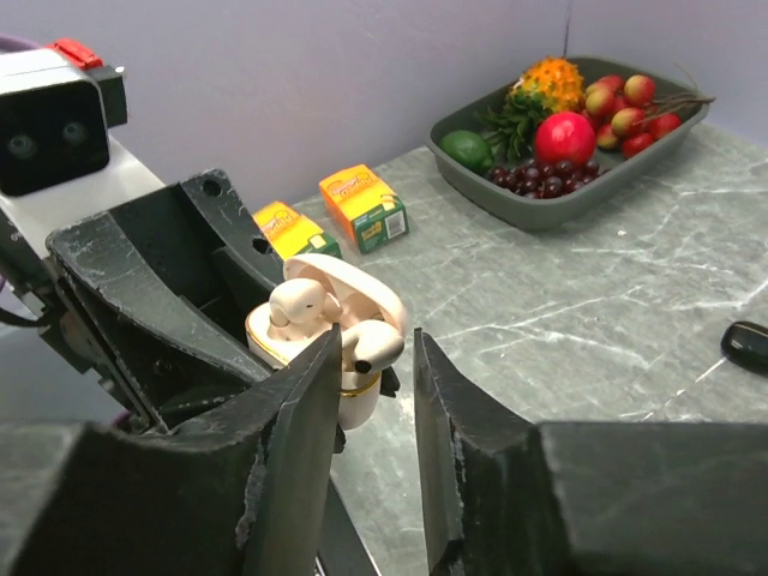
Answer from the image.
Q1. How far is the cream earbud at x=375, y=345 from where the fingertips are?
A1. 5 mm

